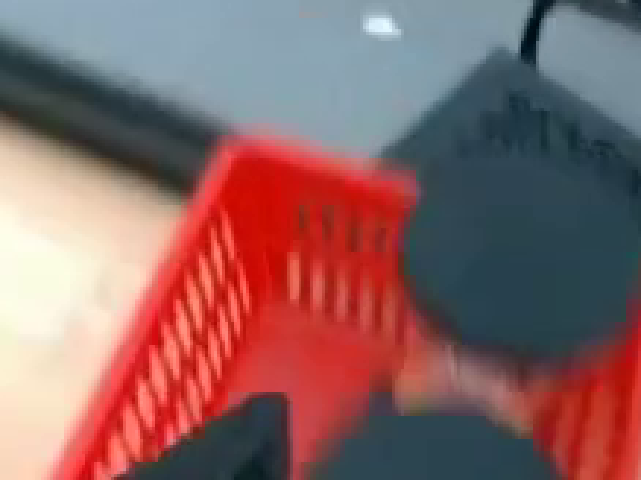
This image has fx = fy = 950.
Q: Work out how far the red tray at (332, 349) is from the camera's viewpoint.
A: about 10.4 inches
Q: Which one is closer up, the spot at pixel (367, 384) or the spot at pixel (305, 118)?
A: the spot at pixel (367, 384)
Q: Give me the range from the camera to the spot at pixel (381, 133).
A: about 54.8 inches
